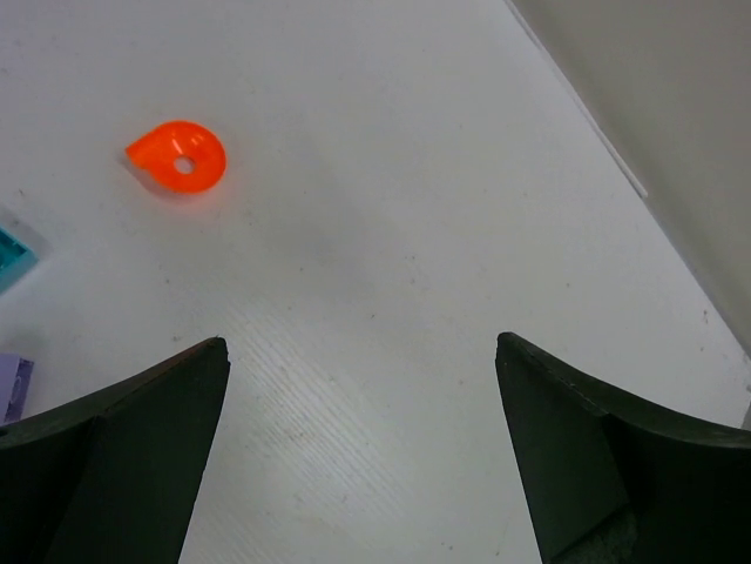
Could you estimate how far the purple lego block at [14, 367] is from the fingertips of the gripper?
My estimate: 17.5 centimeters.
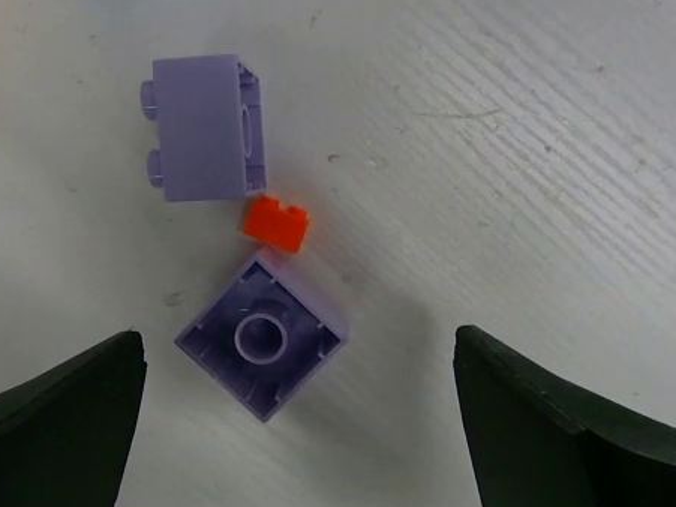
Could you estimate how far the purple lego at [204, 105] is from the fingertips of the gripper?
My estimate: 6.1 centimeters.
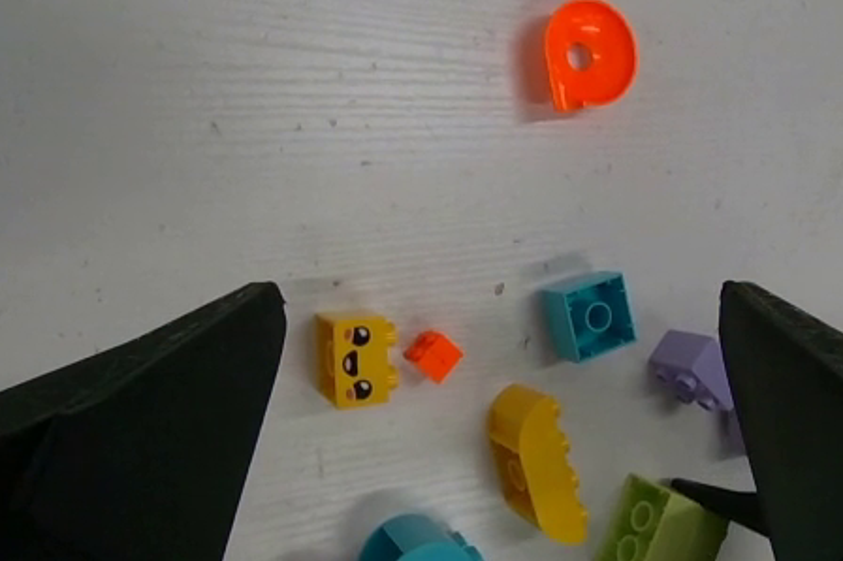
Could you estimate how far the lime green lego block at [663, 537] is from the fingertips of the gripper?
My estimate: 22.0 centimeters.
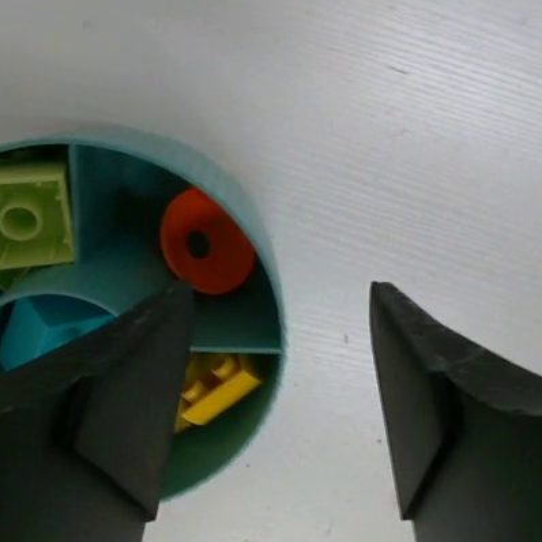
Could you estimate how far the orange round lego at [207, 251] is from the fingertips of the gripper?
My estimate: 9.9 centimeters.
